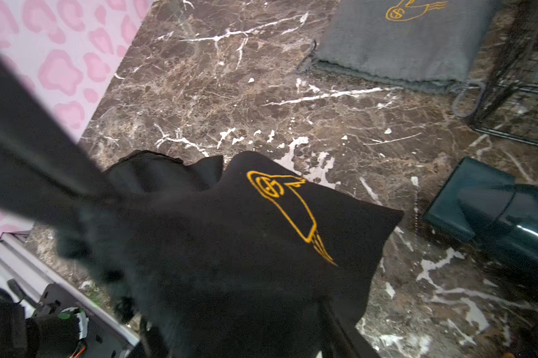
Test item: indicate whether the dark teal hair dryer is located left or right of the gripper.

Looks like right.

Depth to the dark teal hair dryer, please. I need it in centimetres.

Roughly 18.1 cm.

